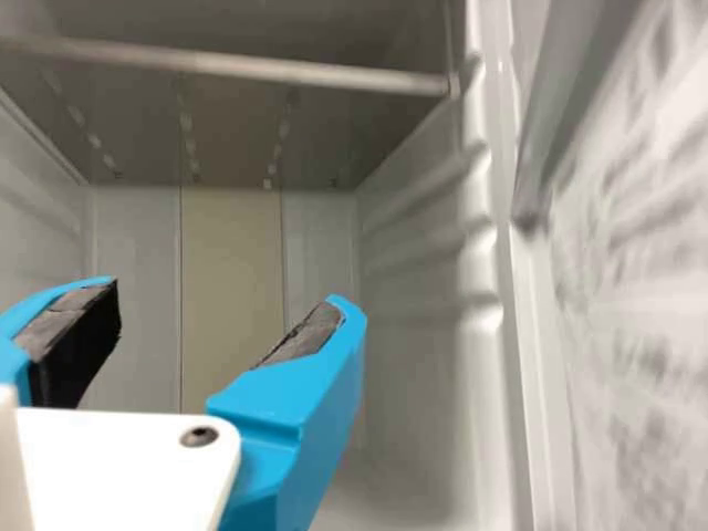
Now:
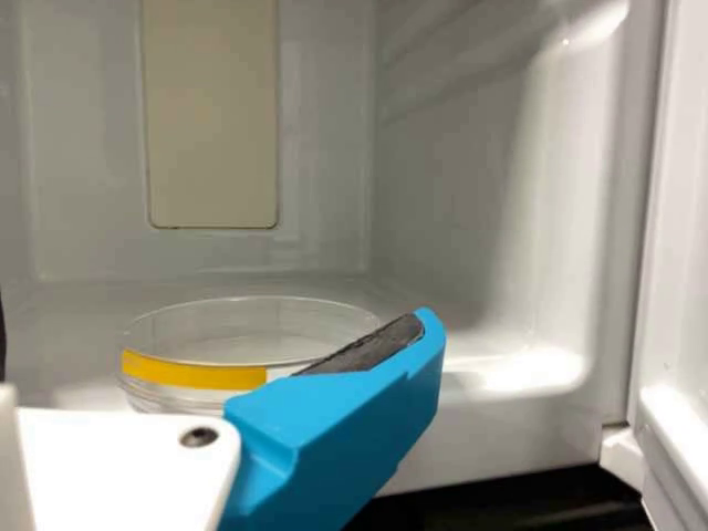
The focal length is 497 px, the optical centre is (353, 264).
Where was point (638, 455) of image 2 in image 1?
out of view
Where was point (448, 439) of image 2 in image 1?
out of view
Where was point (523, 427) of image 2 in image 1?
out of view
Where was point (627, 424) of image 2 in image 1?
out of view
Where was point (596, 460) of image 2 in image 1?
out of view
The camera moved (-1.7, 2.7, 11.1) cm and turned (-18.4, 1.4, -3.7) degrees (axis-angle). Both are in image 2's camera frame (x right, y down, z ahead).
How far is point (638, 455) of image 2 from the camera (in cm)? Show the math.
Same point in image 1: out of view, so can't triangulate
Estimated depth ~ 16.1 cm
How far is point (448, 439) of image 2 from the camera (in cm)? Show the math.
Same point in image 1: out of view, so can't triangulate
Estimated depth ~ 16.0 cm
